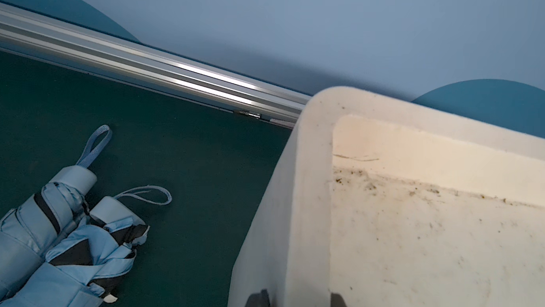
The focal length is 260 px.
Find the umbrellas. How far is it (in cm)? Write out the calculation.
Location: (3, 253)
Edge pixels: (2, 217), (42, 261)
Apparent span = √((42 − 2)² + (261 − 217)²) = 59 px
Real span ≈ 5.6 cm
Distance from the camera = focal length × real span ÷ apparent span = 260 × 5.6 ÷ 59 = 24.7 cm
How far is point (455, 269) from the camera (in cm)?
14.8
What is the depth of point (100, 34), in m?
0.34
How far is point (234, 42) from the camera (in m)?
0.37
